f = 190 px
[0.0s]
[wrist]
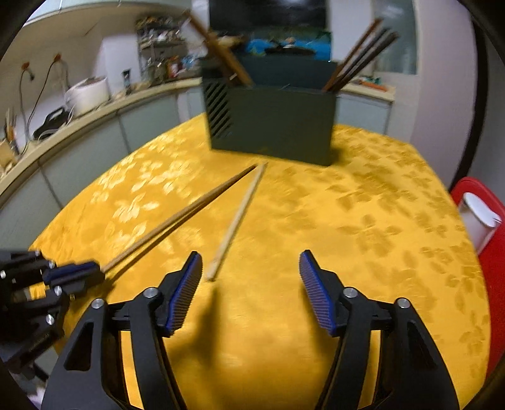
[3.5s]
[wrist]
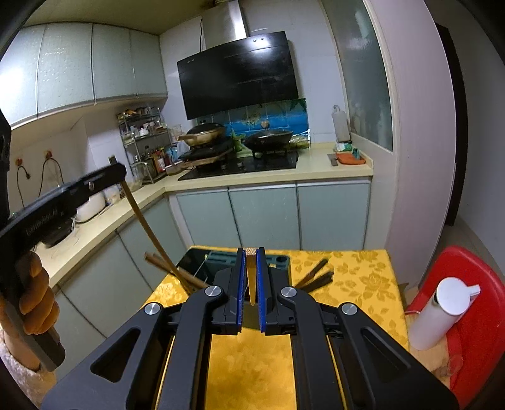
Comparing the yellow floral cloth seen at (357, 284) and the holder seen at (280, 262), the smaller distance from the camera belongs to the holder.
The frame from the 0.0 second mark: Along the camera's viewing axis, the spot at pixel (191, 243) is 0.175 m out.
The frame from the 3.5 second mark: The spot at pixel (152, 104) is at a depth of 1.336 m.
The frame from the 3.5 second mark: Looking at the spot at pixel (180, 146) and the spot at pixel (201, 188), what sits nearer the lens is the spot at pixel (201, 188).
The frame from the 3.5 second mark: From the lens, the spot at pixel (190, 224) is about 1.236 m away.
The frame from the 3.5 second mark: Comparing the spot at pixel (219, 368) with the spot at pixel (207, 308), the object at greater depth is the spot at pixel (219, 368).
